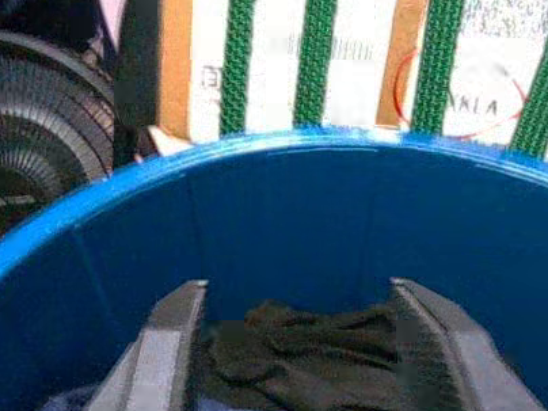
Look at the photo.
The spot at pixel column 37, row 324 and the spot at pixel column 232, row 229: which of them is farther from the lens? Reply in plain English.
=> Of the spot at pixel column 37, row 324 and the spot at pixel column 232, row 229, the more distant from the viewpoint is the spot at pixel column 232, row 229.
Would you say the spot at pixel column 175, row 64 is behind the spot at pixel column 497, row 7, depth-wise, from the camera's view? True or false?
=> true
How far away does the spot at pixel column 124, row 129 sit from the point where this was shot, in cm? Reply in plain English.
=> From the look of it, the spot at pixel column 124, row 129 is 46.1 cm from the camera.
